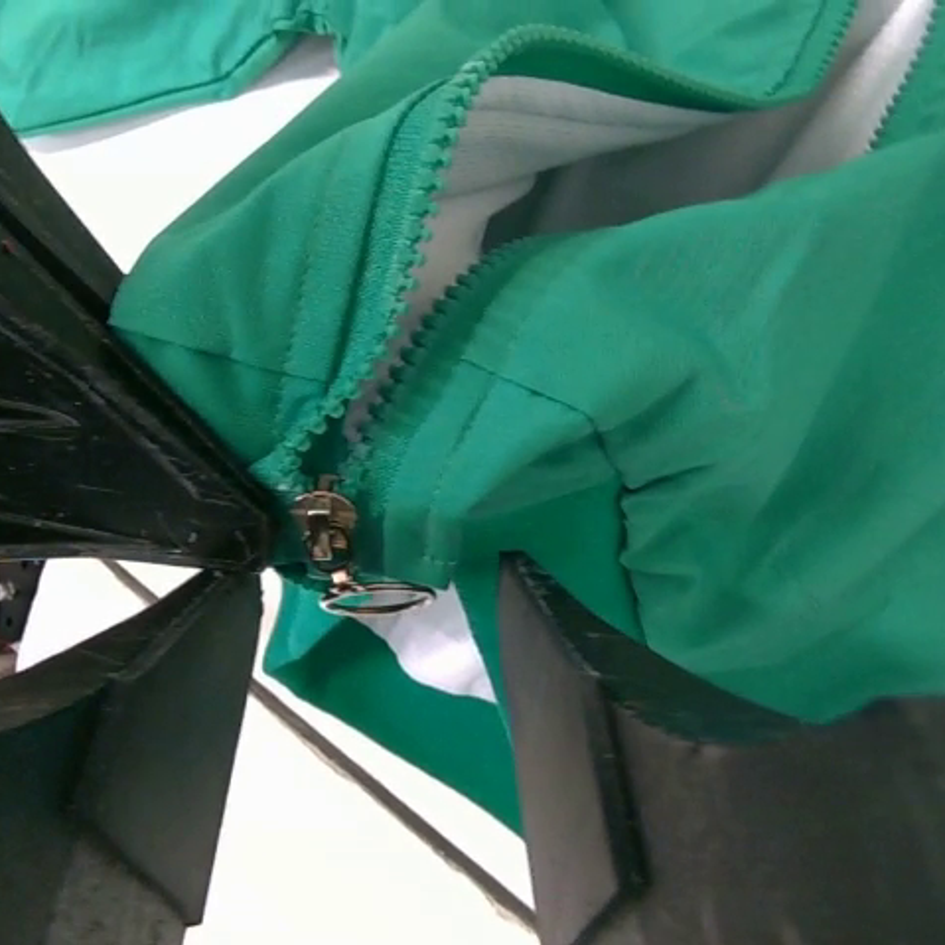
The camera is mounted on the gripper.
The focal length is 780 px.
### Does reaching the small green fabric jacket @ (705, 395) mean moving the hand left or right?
right

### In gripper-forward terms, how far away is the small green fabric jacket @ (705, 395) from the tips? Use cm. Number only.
2.0

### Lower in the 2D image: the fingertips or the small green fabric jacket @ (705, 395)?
the fingertips

